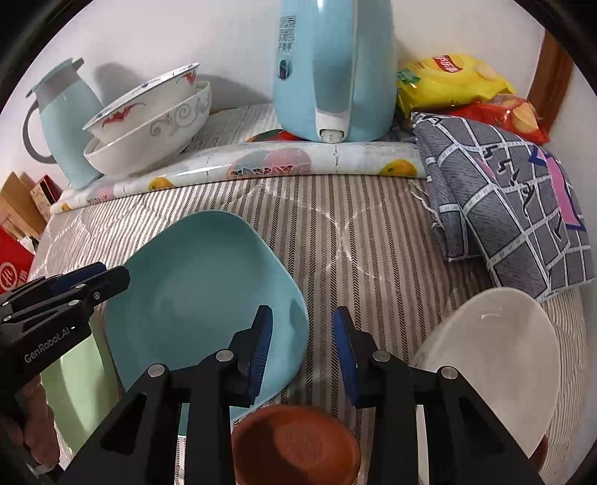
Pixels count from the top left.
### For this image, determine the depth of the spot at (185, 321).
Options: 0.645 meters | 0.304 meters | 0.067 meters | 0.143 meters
0.143 meters

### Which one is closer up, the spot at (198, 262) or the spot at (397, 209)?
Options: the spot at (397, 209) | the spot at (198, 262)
the spot at (198, 262)

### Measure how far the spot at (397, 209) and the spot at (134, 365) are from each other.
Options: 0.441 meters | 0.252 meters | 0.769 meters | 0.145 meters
0.252 meters

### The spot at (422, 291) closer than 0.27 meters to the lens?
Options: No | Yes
Yes

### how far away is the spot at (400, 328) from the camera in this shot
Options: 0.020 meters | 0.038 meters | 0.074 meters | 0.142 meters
0.142 meters

